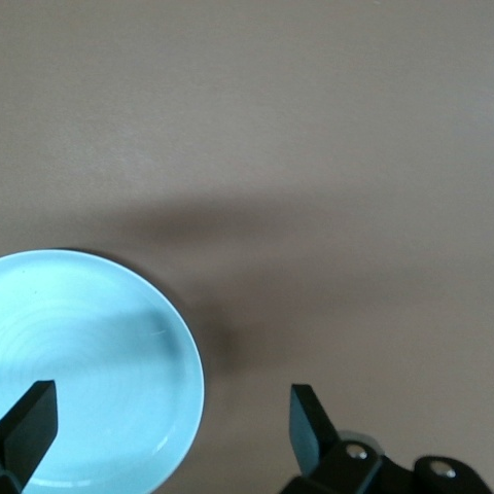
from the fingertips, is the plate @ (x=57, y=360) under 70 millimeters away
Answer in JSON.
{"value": false}
